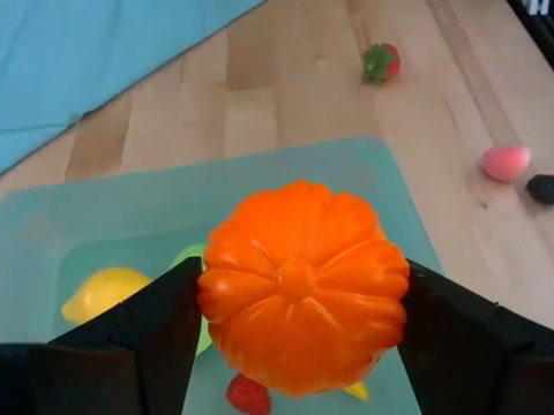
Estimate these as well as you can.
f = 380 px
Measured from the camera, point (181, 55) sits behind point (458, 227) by 10.4 centimeters.
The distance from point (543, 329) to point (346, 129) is 29.2 centimeters.
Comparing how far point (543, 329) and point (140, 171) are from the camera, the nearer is point (543, 329).
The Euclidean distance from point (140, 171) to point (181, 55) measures 15.6 centimeters.
